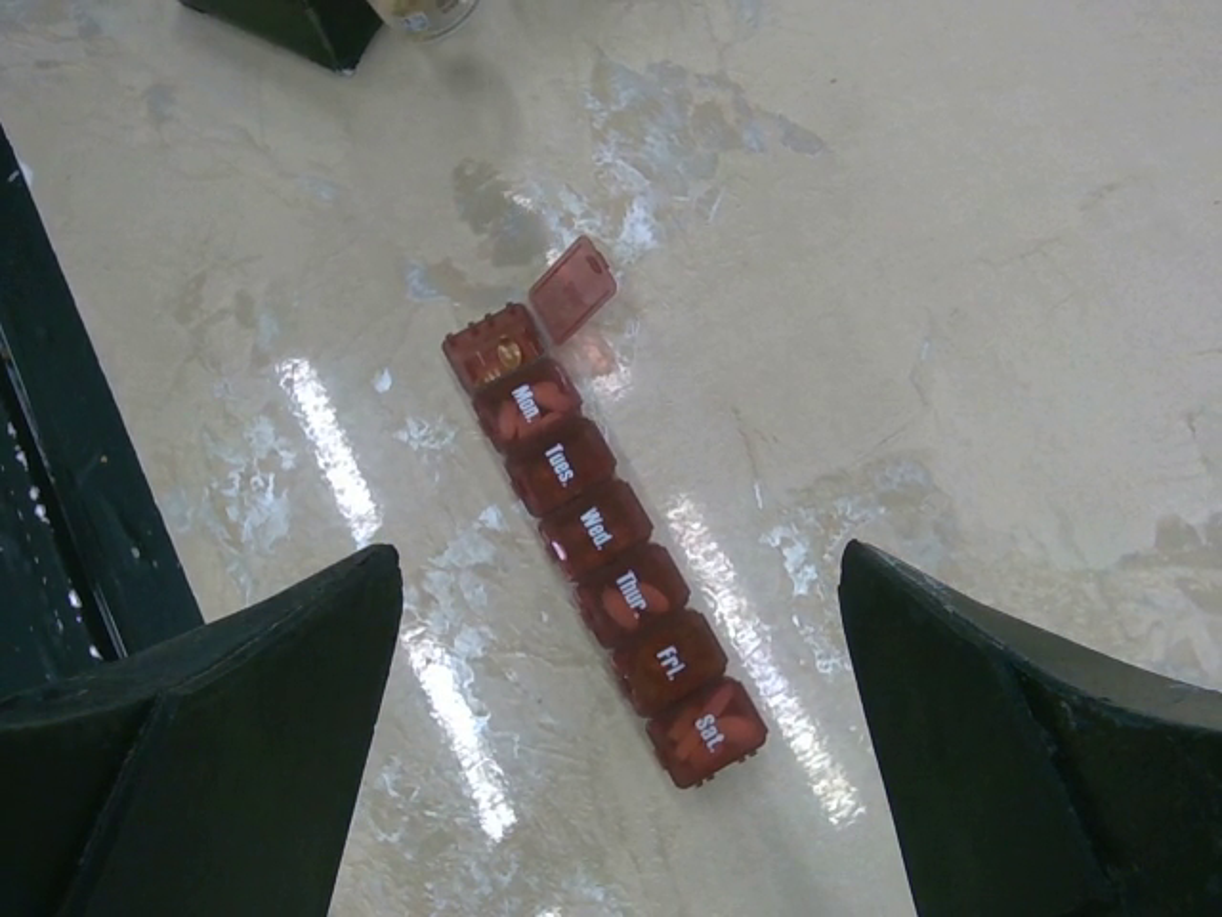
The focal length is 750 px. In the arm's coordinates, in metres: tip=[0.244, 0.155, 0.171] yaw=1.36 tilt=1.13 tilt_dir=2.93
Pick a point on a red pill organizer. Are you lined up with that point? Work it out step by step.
Red pill organizer: pixel (631, 591)
Spot straight below the gripper: (620, 608)
Error right in the image: about 0.004 m
Error up in the image: about 0.006 m
Image right, in the arm's axes = (cos(yaw), sin(yaw)) = (cos(1.36), sin(1.36)) = (0.209, 0.978)
Image up, in the arm's axes = (-sin(yaw), cos(yaw)) = (-0.978, 0.209)
Move = error right * image right + error up * image up = 0.004 * (0.209, 0.978) + 0.006 * (-0.978, 0.209) = (-0.005, 0.005) m
Target = tip + move = (0.244, 0.155) + (-0.005, 0.005) = (0.239, 0.160) m
Distance to move = sqrt((-0.005)^2 + 0.005^2) = 0.007 m
Lined up (within 0.02 m)? 0.007 < 0.02, so yes
